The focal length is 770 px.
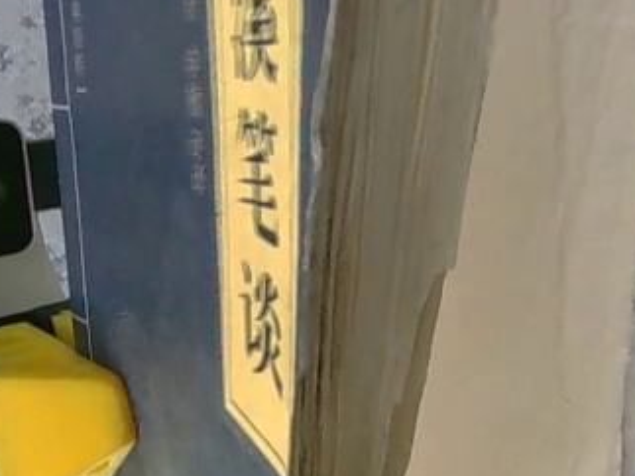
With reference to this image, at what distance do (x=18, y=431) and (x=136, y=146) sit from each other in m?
0.07

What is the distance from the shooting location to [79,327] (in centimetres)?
18.5

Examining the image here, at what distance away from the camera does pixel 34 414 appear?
0.547ft

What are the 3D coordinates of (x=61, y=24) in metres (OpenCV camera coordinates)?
(-0.052, -0.044, 0.159)

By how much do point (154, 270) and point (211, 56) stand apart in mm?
48

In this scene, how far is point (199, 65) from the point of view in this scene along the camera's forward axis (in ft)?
0.37

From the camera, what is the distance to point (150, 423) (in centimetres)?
15.9

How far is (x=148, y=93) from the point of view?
13.1 centimetres

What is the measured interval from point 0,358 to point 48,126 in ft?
1.66

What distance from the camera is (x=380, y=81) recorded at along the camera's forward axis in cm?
7.8

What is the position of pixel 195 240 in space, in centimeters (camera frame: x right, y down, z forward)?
(-2.0, 0.1, 12.5)

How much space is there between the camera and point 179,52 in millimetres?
118

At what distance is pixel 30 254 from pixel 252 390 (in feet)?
0.47

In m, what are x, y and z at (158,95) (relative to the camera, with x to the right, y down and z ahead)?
(-0.026, -0.023, 0.127)

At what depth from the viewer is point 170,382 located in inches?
5.72

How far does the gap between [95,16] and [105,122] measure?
20mm

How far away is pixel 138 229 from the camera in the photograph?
14.5cm
